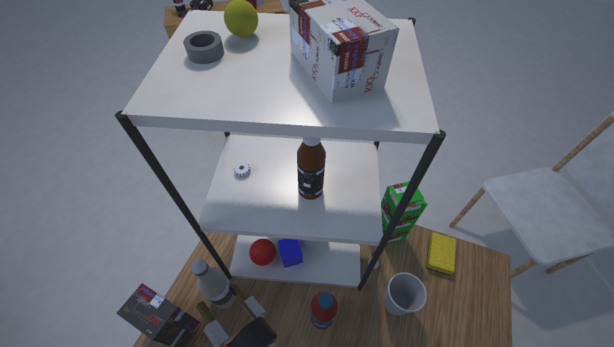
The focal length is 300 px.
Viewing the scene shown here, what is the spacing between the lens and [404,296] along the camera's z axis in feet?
2.51

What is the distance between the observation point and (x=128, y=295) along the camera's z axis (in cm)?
158.7

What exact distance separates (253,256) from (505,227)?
1.72 metres

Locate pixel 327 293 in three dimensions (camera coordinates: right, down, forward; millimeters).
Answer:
(43, 250, 617)

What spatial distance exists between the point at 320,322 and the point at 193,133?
196.8cm

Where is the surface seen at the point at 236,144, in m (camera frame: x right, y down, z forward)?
(-0.161, -0.067, 0.681)

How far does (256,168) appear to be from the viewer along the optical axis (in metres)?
0.64

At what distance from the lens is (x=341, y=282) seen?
0.78m

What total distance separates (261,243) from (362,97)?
0.53 meters

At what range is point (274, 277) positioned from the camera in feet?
2.57

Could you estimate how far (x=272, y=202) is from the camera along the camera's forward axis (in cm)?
59.0

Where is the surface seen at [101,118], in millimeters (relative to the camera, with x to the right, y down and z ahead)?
(-1647, -443, 2384)

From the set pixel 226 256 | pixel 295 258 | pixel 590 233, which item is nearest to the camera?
pixel 295 258

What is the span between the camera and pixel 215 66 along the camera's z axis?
38.3 cm

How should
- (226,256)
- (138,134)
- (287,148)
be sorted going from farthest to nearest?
(226,256)
(287,148)
(138,134)

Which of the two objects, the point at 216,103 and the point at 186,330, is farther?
the point at 186,330

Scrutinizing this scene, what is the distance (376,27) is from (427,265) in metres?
0.69

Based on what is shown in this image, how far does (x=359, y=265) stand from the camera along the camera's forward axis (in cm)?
80.2

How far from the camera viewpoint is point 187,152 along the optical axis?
7.126ft

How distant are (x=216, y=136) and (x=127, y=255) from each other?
1.00 m

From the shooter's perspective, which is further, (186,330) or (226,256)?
(226,256)

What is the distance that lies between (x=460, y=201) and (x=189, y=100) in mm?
1971

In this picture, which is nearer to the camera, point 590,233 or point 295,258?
point 295,258
